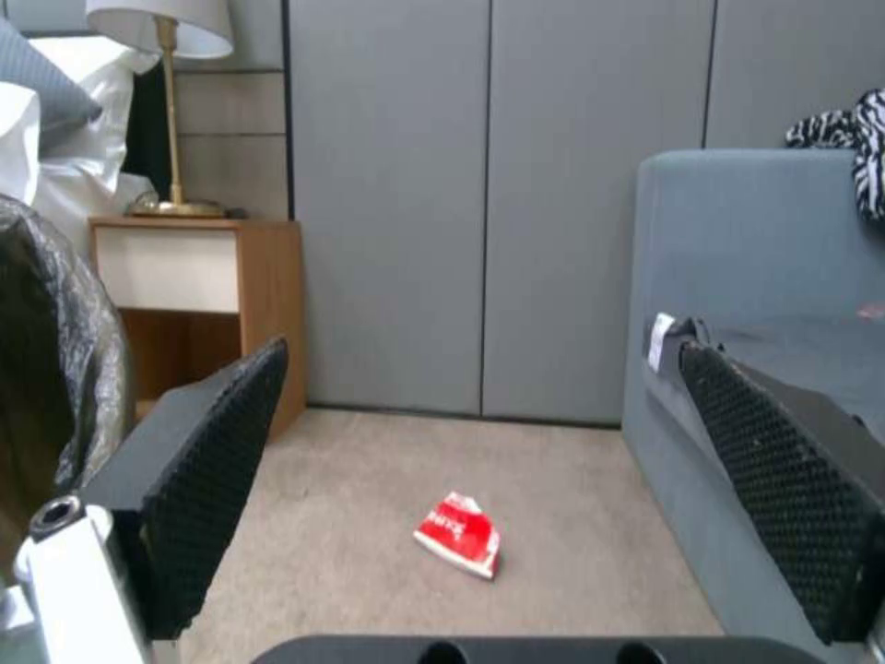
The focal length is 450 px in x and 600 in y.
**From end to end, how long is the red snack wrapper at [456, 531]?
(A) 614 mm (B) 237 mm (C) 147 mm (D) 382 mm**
(C)

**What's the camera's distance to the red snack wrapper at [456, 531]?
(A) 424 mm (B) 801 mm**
(B)

